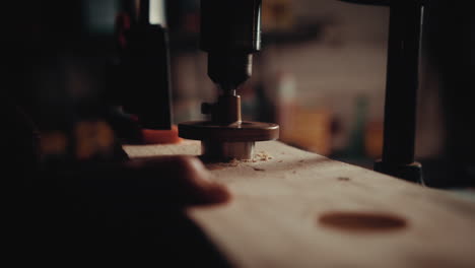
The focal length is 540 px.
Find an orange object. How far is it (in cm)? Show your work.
Location: (160, 136)
Endpoints: (143, 136), (181, 138)
Apparent size = sqrt((181 - 143)**2 + (138 - 136)**2) = 38 px
True size ~ 3.8 cm
Depth = focal length * true size / apparent size = 540 * 3.8 / 38 = 54.0 cm
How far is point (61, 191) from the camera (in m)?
0.32
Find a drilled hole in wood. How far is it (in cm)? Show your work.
Location: (362, 221)
Endpoints: (319, 219), (406, 223)
Apparent size = sqrt((406 - 319)**2 + (223 - 219)**2) = 87 px
True size ~ 5.1 cm
Depth = focal length * true size / apparent size = 540 * 5.1 / 87 = 31.7 cm
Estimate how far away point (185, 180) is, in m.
0.34
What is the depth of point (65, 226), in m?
0.33
